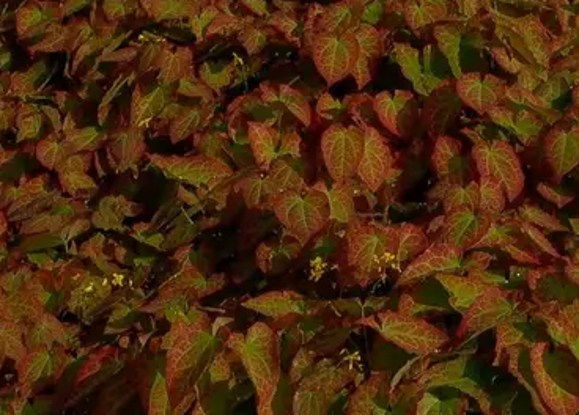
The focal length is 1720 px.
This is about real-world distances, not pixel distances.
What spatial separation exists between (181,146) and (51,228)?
35 cm

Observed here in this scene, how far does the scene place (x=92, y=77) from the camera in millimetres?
3106

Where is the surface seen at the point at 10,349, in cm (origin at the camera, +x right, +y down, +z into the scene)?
(-42, 21, 255)

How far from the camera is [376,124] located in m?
2.82

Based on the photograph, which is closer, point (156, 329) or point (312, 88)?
point (156, 329)

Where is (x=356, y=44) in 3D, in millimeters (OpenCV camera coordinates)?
(111, -270, 2875)

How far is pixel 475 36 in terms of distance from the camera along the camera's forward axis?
2.89 meters

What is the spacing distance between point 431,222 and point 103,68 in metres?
0.83

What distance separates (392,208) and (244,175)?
24cm

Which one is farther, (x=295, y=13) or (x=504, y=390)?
(x=295, y=13)

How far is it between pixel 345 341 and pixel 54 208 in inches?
27.3

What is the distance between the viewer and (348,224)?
2.55 meters

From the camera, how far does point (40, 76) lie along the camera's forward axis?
10.5 feet

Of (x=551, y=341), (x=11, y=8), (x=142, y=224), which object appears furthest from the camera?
(x=11, y=8)

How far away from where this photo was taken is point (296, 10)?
316 cm

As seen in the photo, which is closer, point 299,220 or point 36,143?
point 299,220

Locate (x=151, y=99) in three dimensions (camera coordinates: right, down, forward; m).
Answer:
(-0.24, -0.19, 2.98)

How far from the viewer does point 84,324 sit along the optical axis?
105 inches

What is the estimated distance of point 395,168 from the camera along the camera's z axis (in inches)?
110

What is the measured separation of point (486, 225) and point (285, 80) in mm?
633

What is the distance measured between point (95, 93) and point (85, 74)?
4 cm

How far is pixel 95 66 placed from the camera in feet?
10.1

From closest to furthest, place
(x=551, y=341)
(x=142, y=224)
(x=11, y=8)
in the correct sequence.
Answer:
(x=551, y=341) < (x=142, y=224) < (x=11, y=8)
